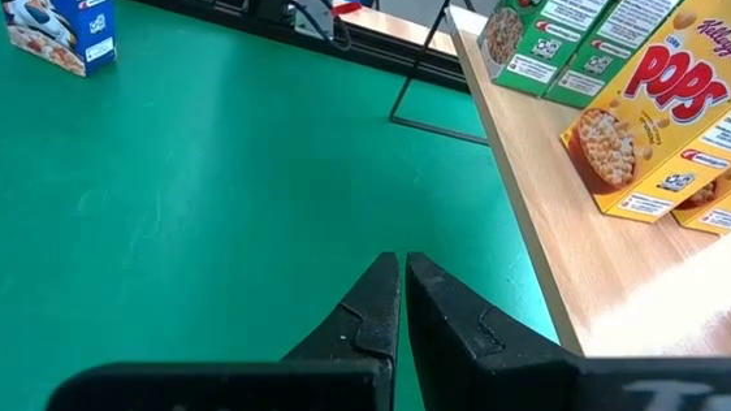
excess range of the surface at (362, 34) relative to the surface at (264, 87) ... 5 inches
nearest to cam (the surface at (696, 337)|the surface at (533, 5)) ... The surface at (696, 337)
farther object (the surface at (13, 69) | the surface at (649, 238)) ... The surface at (13, 69)
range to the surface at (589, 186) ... 11 inches
